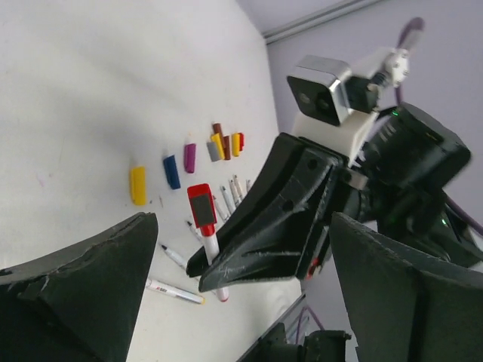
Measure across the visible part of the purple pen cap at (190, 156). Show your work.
Physical size ~ 4.1 cm
Edge pixels: (190, 143), (190, 173)
Size in pixels = 173 - 143 = 30 px
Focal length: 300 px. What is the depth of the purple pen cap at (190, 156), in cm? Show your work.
Depth = focal length * physical size / size in pixels = 300 * 4.1 / 30 = 41.0 cm
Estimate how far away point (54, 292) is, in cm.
7.1
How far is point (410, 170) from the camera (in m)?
0.239
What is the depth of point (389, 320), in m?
0.087
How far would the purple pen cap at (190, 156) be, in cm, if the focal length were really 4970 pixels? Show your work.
Depth = focal length * physical size / size in pixels = 4970 * 4.1 / 30 = 679.2 cm
